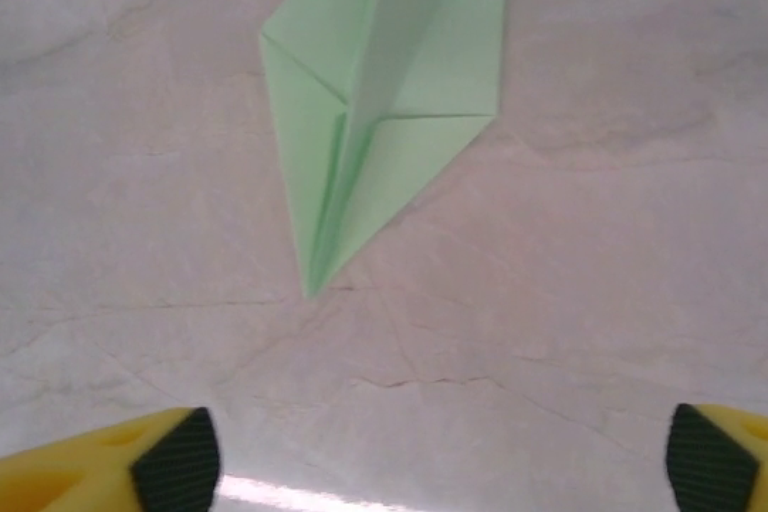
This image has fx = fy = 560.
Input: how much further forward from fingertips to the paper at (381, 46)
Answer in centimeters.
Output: 23.2 cm
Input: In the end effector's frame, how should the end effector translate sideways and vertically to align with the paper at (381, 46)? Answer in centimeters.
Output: left: 3.0 cm and up: 2.8 cm
